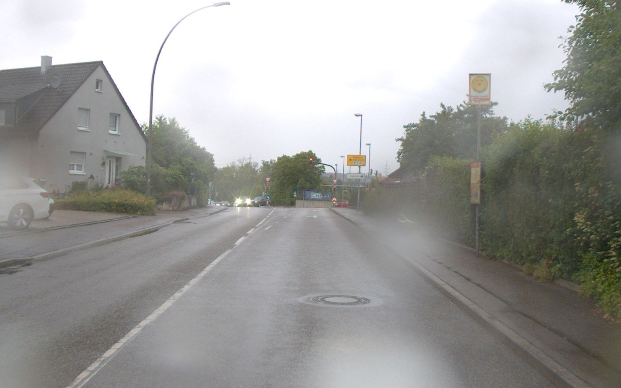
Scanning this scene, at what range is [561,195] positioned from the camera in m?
9.48

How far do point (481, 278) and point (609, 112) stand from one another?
13.5 ft

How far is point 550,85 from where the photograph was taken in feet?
25.9

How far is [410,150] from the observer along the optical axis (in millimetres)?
25622

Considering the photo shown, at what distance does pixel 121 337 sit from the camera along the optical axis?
22.2ft

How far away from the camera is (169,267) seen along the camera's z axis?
12.3 m

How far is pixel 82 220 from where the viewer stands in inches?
950

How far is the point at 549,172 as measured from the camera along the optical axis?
975cm

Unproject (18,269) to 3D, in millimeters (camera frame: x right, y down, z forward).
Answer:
(-5428, 1335, 12386)

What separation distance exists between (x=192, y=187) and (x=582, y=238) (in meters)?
37.7

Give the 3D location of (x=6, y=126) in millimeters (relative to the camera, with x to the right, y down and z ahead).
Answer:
(-18646, -3930, 40704)

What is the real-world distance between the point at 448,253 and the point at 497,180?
2538mm

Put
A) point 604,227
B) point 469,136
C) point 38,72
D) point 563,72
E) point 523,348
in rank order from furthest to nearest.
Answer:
point 38,72 → point 469,136 → point 604,227 → point 563,72 → point 523,348

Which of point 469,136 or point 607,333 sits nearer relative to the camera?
point 607,333

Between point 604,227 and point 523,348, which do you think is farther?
point 604,227

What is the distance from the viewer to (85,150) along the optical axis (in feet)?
136

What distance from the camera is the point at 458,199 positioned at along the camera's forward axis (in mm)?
15815

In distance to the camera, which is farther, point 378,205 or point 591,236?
point 378,205

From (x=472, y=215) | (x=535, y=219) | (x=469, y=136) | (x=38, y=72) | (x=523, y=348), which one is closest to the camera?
(x=523, y=348)

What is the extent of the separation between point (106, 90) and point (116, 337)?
38.5 metres

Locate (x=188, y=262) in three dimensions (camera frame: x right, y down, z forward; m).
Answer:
(-2.45, 1.32, 13.35)

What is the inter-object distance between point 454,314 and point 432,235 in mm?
12574

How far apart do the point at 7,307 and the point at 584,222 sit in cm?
748
